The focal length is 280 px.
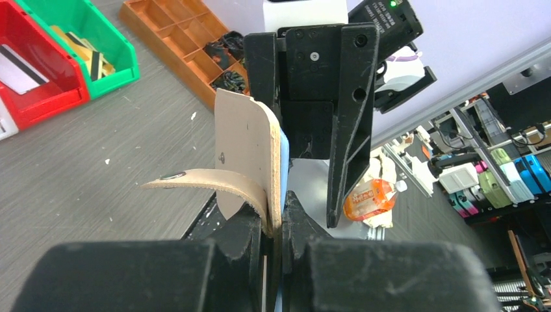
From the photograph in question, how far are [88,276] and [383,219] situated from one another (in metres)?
1.05

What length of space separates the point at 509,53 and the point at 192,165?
79.1cm

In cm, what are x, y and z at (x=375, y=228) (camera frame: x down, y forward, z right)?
(25.0, 99.3, 35.4)

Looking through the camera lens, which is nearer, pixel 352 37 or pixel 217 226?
pixel 352 37

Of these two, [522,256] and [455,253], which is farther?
[522,256]

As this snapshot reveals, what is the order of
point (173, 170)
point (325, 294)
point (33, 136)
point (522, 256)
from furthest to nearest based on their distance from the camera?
point (522, 256) > point (173, 170) > point (33, 136) > point (325, 294)

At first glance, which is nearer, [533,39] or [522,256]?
[533,39]

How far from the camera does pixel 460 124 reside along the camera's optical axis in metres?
0.89

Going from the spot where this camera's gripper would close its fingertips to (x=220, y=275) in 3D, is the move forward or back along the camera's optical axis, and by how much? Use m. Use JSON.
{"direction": "back", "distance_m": 0.107}

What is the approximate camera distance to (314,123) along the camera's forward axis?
0.698ft

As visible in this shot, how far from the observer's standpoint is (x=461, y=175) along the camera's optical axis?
4.28 m

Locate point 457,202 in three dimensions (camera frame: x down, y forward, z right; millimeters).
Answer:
(734, 4580, 3001)

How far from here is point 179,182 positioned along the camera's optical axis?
100 mm

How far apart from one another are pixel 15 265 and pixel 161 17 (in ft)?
2.02

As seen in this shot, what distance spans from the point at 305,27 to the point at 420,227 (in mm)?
3885

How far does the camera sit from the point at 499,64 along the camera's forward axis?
0.68 m

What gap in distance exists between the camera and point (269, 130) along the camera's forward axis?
0.10m

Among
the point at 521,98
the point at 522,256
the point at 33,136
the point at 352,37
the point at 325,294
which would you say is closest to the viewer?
the point at 325,294

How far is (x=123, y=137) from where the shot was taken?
0.54 metres

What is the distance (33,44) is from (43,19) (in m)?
0.08

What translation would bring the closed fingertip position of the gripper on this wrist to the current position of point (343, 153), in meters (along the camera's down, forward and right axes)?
(-0.021, 0.018, 0.043)

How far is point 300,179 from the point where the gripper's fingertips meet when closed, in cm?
70.4

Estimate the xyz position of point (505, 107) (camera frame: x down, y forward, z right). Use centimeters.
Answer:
(-14.7, 81.0, 67.3)

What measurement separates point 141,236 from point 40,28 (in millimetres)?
376

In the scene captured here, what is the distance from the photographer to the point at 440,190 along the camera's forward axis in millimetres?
4675

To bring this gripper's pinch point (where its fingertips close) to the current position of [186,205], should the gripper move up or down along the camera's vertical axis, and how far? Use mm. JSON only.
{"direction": "down", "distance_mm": 78}

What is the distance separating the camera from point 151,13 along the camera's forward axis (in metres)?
0.72
